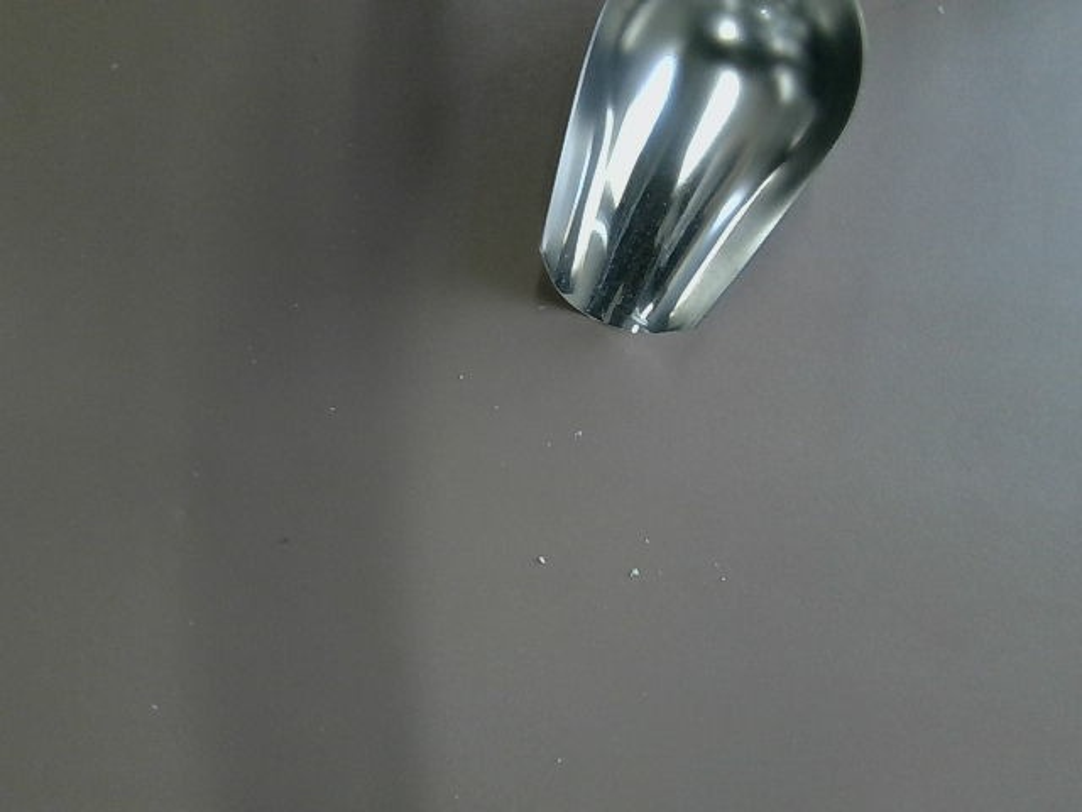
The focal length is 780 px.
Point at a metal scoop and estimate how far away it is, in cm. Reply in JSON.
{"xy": [712, 102], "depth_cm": 28.9}
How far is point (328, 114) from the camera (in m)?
0.309
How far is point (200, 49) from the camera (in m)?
0.305
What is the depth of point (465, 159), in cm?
31.2
